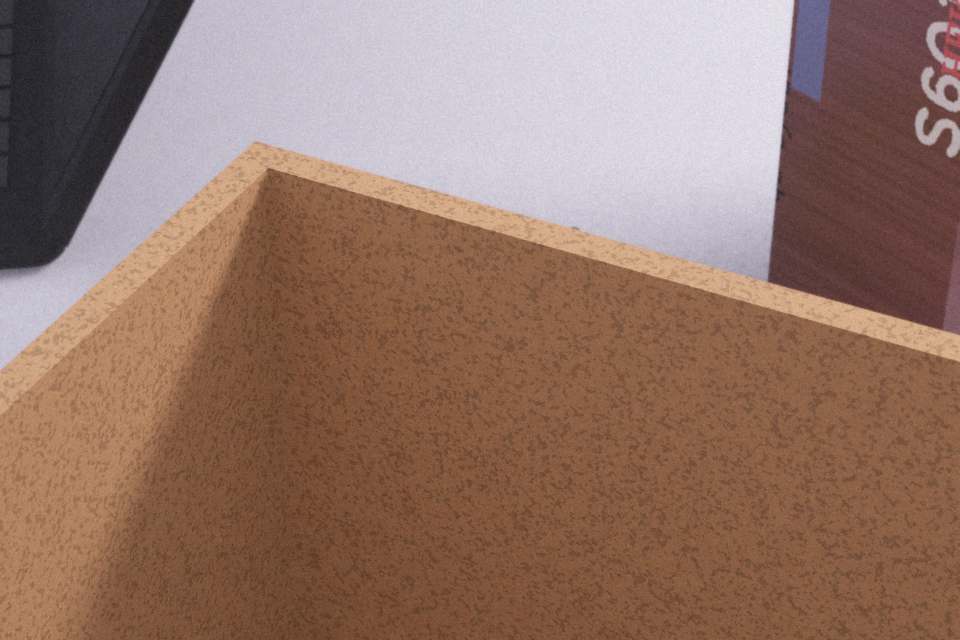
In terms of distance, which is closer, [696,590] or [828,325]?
[828,325]

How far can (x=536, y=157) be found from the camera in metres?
0.689

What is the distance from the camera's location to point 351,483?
39.4cm

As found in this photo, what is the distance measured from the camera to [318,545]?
0.407 metres

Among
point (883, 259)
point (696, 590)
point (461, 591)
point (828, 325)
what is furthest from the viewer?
point (883, 259)

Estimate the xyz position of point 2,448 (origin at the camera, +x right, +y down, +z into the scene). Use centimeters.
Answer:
(-6.5, 1.7, 31.6)

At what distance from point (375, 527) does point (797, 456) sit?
84 mm

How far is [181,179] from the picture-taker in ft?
2.225

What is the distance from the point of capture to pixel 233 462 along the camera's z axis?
38.1 cm

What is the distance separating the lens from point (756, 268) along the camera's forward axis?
25.29 inches

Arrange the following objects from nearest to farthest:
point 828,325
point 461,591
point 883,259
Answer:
1. point 828,325
2. point 461,591
3. point 883,259

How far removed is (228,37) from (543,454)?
1.324 feet

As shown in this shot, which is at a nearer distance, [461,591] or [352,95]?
[461,591]

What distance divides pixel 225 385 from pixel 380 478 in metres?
0.035

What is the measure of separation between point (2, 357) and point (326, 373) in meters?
0.246

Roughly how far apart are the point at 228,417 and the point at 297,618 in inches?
2.33

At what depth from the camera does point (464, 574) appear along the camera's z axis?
15.49 inches

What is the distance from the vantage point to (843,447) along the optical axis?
0.342 meters

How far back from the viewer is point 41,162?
2.175 ft

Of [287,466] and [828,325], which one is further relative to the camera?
[287,466]

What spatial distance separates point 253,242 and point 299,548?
2.66 inches

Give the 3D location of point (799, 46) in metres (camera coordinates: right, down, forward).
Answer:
(0.073, -0.063, 0.536)

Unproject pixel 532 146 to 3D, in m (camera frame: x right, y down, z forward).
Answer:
(0.016, -0.052, 0.694)
